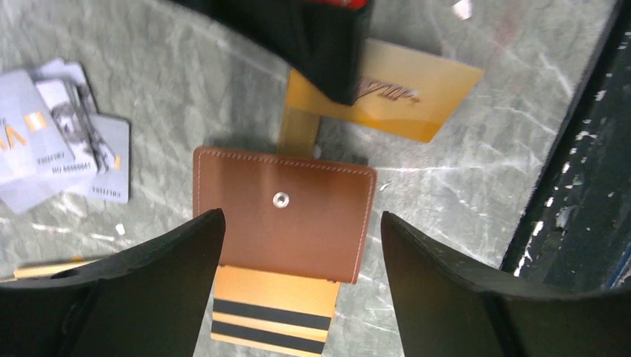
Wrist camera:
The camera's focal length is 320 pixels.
If the gold card at pixel x=417, y=96 gets towed away from the middle of the image, which side goes last, left or right?
A: left B: right
=> A: left
Which image direction, right or left, takes a centred tool away from the gold card at pixel x=417, y=96?
A: left B: right
=> A: left
